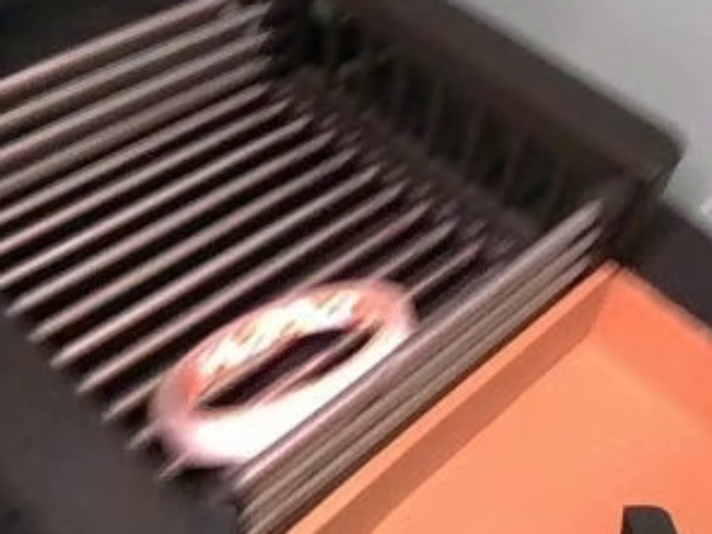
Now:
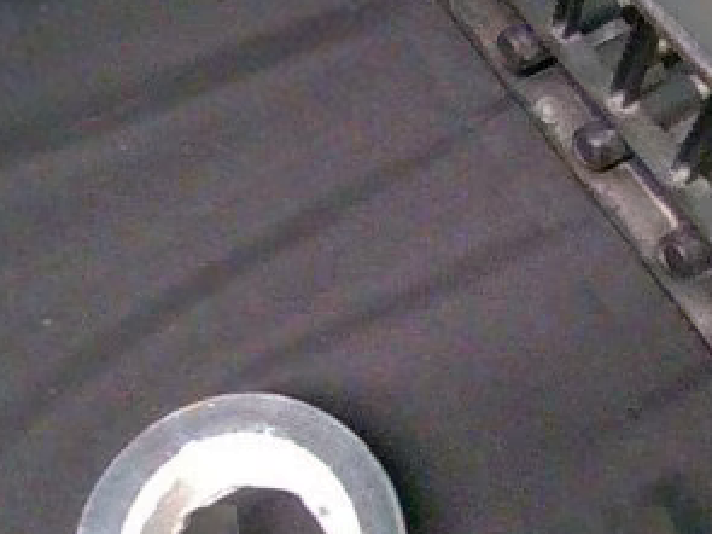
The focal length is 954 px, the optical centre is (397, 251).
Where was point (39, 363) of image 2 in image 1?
out of view
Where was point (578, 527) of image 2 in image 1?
out of view
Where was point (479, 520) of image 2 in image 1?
out of view
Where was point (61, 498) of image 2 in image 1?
out of view
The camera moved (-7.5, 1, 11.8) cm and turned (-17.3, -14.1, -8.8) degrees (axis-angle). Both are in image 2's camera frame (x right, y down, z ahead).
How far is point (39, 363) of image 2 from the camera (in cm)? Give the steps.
In image 1: out of view, so can't triangulate
Depth by eye ≈ 20.9 cm
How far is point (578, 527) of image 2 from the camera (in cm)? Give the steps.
In image 1: out of view, so can't triangulate
Depth by eye ≈ 19.3 cm
